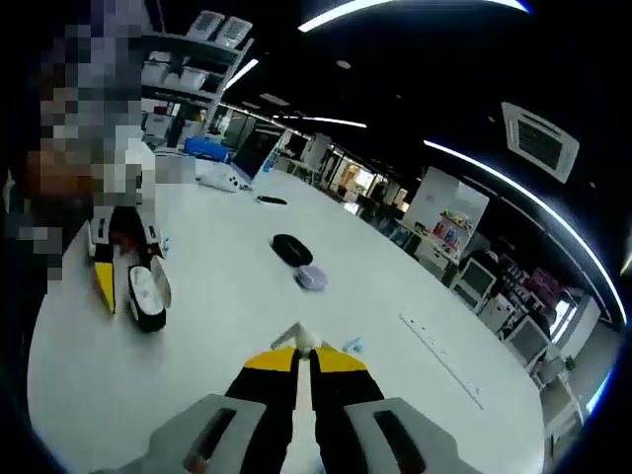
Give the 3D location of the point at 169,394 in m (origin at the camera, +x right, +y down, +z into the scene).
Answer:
(-0.110, 0.115, 0.108)

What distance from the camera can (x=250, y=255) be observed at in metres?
0.35

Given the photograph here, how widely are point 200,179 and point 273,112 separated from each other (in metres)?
5.81

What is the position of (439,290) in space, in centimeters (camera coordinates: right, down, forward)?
(51.0, 15.6, 67.9)

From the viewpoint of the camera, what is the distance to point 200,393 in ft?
0.41

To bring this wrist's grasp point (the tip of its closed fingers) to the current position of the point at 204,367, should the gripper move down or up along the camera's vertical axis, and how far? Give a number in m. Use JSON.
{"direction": "down", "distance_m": 0.050}

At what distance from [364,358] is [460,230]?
12.501ft

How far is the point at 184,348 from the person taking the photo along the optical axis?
155 millimetres

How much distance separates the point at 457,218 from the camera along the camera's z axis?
2987 millimetres

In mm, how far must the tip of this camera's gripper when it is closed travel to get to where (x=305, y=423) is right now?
101

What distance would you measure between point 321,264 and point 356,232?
44.7 cm

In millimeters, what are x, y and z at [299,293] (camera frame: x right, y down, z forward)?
(-13, 67, 317)

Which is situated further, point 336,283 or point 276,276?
point 336,283

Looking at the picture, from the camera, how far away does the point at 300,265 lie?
381mm

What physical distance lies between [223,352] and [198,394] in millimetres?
55

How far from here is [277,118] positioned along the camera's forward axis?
5134 millimetres

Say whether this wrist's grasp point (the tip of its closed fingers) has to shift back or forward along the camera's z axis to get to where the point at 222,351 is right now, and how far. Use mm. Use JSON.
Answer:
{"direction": "forward", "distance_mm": 47}

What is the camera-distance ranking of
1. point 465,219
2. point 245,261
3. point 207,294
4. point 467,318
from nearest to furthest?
point 207,294, point 245,261, point 467,318, point 465,219

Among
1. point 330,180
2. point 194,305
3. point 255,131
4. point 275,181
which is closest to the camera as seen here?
point 194,305

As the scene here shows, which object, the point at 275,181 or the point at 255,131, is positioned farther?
the point at 275,181

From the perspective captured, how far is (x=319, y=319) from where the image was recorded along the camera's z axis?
284mm

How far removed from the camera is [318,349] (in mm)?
108

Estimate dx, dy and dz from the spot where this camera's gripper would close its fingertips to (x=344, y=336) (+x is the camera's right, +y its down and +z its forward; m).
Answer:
(0.039, 0.065, 0.144)

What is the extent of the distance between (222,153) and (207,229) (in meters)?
0.90

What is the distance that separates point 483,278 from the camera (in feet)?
5.67

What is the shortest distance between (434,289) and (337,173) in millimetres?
5110
